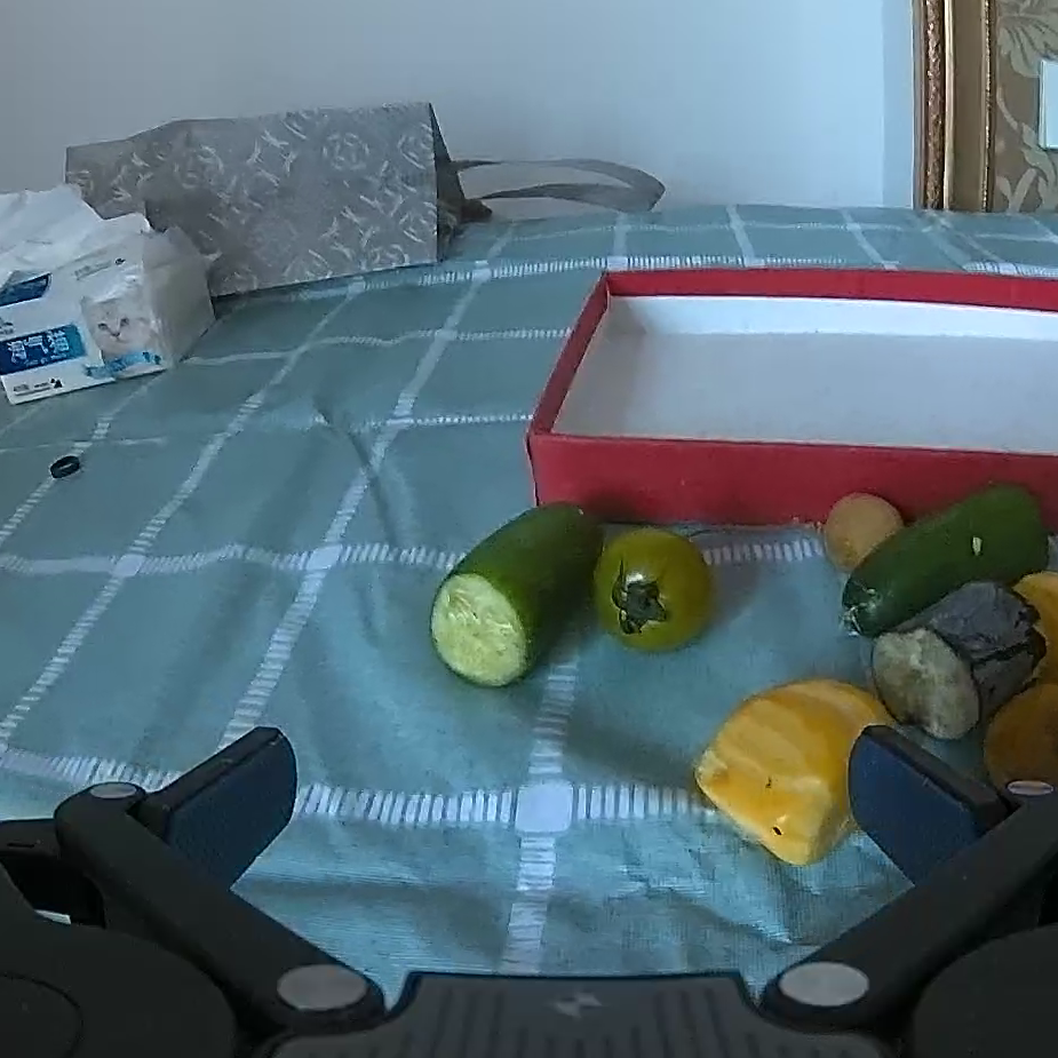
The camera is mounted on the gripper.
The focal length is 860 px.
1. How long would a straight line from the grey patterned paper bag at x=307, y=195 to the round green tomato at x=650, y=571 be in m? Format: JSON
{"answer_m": 0.458}
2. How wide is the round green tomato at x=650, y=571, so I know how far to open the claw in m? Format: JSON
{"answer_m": 0.033}
